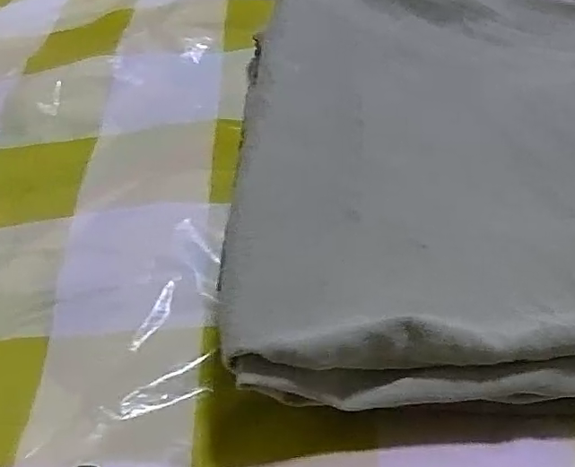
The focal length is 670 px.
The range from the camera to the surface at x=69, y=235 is 0.255m.
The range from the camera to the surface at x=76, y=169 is 0.282m.
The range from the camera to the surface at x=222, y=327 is 0.174m.
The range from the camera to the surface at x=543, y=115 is 0.252m.
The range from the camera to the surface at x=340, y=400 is 0.171m.
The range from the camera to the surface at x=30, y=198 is 0.273m.
